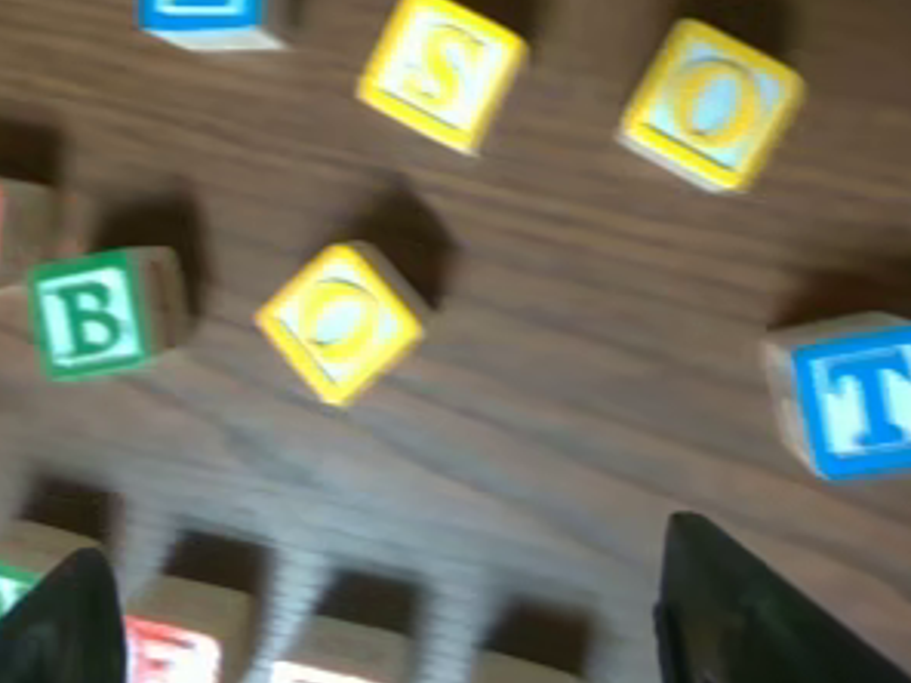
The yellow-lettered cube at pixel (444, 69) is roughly 3.1 centimetres across.
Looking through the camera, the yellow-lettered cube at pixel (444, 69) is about 23.5 centimetres away.
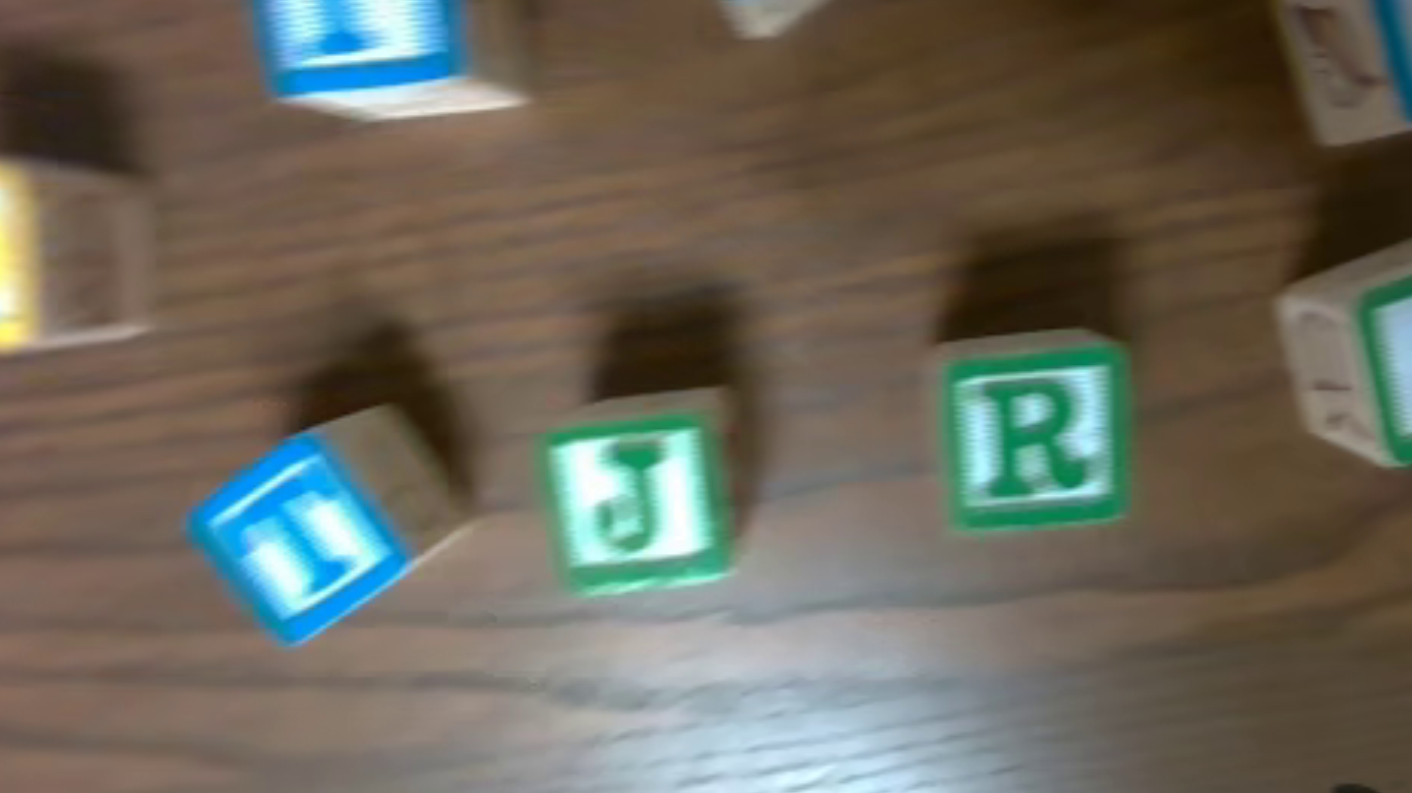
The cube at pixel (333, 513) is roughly 3.0 centimetres across.
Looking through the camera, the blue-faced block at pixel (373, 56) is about 15.3 centimetres away.
